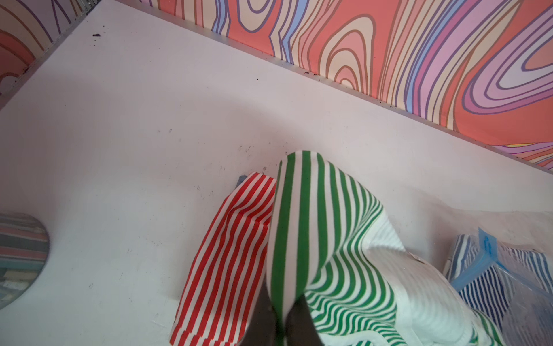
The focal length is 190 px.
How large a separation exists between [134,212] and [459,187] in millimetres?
539

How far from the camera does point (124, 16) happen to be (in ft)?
1.003

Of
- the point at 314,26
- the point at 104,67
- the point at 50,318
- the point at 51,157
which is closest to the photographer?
the point at 50,318

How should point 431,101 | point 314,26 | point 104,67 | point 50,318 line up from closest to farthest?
point 50,318, point 104,67, point 314,26, point 431,101

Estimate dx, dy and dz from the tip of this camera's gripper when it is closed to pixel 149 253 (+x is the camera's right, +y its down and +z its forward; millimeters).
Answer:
(-138, 33, 113)

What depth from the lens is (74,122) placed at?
0.233 metres

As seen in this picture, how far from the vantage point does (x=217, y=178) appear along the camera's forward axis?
0.256 metres

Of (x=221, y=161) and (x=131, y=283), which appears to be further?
(x=221, y=161)

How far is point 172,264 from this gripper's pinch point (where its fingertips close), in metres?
0.168

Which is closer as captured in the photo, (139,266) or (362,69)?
(139,266)

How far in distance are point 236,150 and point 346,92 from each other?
0.821ft

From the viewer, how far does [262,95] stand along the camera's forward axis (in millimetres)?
325

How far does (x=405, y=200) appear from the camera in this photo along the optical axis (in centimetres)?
32.8

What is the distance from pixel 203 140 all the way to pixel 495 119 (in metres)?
0.604

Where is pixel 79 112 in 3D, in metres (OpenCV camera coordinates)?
(-0.246, -0.068, 0.239)

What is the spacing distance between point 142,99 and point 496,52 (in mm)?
559

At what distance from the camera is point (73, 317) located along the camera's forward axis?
0.176 metres

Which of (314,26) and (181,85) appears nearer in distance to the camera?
(181,85)

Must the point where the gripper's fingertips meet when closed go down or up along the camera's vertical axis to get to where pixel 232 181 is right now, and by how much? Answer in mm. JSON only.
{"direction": "up", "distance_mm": 36}

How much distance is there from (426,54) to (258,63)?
0.297m

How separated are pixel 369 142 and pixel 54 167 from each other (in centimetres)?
44.0

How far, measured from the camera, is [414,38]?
1.060 ft

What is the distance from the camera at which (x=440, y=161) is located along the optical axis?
387 mm

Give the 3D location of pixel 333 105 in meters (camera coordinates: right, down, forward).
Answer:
(0.104, -0.113, 0.361)

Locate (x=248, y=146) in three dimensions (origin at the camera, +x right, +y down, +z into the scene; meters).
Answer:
(-0.042, -0.033, 0.285)

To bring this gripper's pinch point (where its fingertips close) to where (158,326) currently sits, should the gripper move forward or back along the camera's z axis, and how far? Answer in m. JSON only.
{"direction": "forward", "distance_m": 0.094}

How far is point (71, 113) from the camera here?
23.5 centimetres
